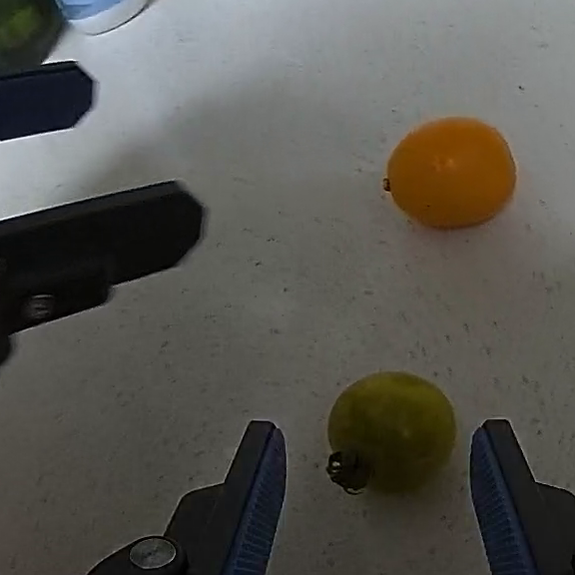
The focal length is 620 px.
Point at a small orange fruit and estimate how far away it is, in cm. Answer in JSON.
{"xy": [454, 173], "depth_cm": 17.1}
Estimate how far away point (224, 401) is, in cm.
16.7
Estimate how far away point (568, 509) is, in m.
0.091
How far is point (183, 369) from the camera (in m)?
0.176
